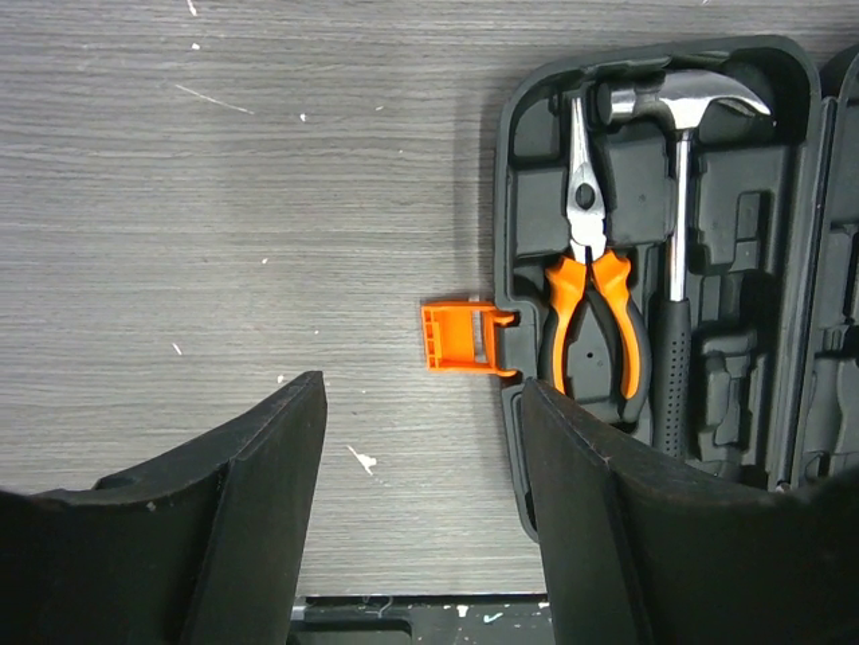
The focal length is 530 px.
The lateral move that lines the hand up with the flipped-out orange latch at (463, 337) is 2.2 centimetres to the right.
